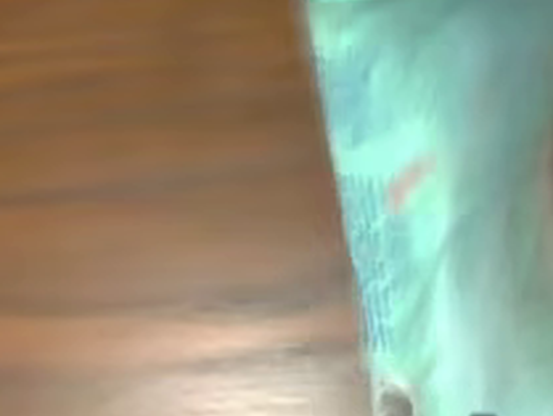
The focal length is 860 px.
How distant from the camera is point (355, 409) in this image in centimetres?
21.9

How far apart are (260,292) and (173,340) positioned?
26mm

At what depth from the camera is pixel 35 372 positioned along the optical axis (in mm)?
236

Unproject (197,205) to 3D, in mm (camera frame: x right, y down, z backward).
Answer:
(-18, -1, -218)

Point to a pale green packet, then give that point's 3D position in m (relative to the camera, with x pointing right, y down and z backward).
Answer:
[490,210], at (0.051, 0.001, -0.199)

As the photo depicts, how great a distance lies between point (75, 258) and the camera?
22.8 cm

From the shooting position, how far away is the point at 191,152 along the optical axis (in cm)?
21.5

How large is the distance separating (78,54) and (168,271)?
0.057 meters

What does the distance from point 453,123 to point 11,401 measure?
0.446ft

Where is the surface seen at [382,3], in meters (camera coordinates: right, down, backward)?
(0.025, -0.047, -0.196)

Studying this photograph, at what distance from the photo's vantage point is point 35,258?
0.230 m

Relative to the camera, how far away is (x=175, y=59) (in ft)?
0.695

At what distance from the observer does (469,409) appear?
209 millimetres

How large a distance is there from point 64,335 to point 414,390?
0.296 ft

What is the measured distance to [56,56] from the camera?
218mm
